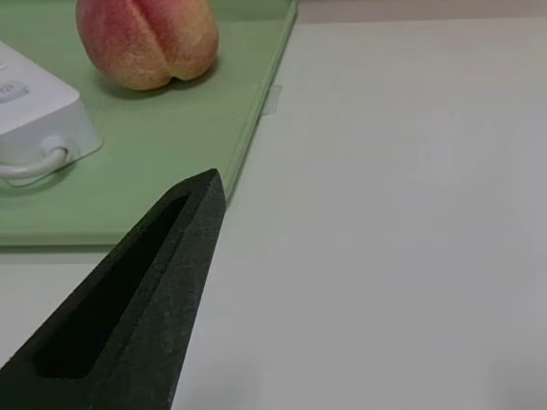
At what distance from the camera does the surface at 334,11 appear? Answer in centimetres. Roughly 43.9 cm.
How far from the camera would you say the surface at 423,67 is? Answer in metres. The camera is 0.359 m from the surface at 423,67.
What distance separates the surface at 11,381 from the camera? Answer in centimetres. The surface at 11,381 sits about 7.8 cm away.
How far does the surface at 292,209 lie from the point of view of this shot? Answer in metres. 0.284 m, roughly.
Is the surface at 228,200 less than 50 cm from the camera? yes
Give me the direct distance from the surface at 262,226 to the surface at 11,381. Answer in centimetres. I'd say 20.3 cm.
